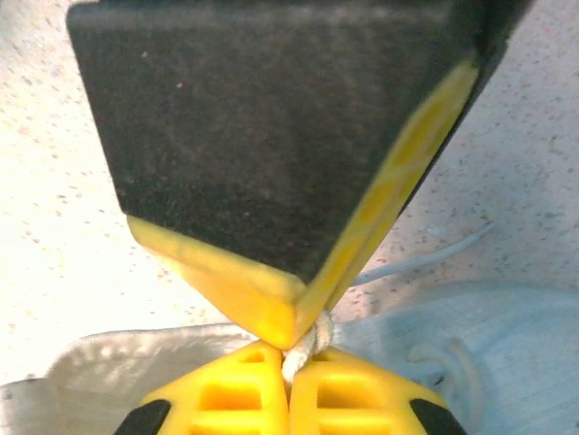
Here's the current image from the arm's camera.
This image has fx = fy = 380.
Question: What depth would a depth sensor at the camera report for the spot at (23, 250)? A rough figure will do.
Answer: 208 millimeters

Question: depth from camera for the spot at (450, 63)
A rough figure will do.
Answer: 42 millimeters

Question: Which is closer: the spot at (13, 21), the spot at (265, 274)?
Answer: the spot at (265, 274)

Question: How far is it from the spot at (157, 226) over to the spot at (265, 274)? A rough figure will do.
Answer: 21 millimeters

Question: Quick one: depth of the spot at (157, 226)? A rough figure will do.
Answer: 61 millimeters

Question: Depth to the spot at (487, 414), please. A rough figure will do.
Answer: 150 millimeters

